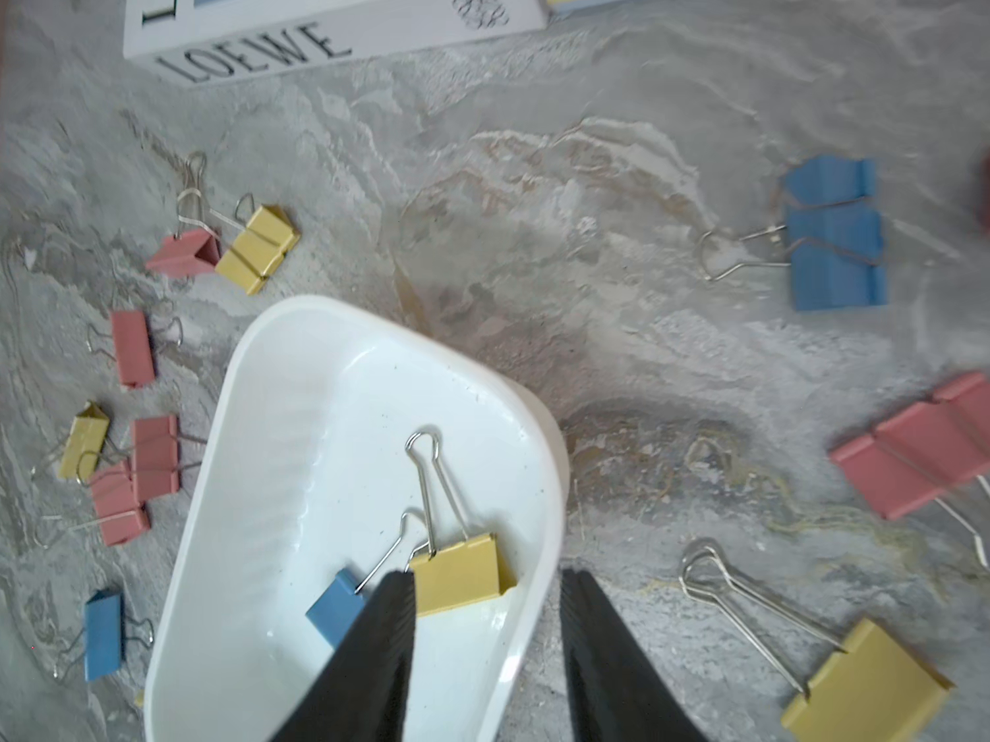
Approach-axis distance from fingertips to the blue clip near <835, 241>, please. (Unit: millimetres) The blue clip near <835, 241> is 99mm ahead.
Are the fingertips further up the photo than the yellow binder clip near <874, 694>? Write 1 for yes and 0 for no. 1.
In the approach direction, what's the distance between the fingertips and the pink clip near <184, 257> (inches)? Around 9.0in forward.
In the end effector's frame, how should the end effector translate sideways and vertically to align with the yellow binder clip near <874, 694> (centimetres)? The gripper should go 13.1cm to the right and 8.1cm down.
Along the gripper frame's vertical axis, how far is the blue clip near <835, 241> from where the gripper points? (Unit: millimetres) In gripper coordinates, the vertical correction needed to align with the blue clip near <835, 241> is 46mm up.
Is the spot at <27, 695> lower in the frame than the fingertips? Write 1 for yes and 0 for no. 1.
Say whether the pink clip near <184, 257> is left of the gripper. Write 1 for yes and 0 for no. 1
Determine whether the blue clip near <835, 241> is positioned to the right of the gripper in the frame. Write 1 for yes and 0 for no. 1
